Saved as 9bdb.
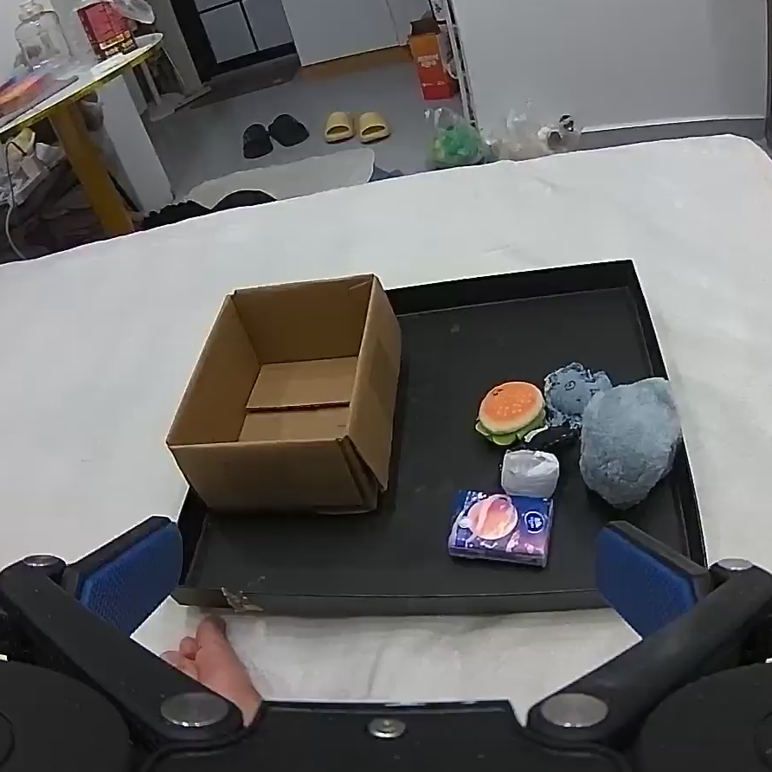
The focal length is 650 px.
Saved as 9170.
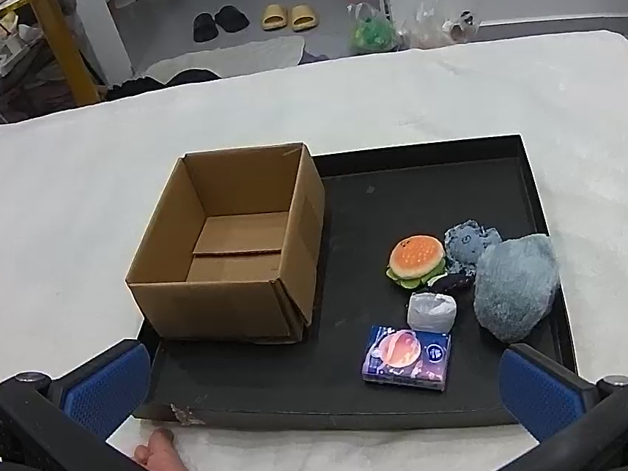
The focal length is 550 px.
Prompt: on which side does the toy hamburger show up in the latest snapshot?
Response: right

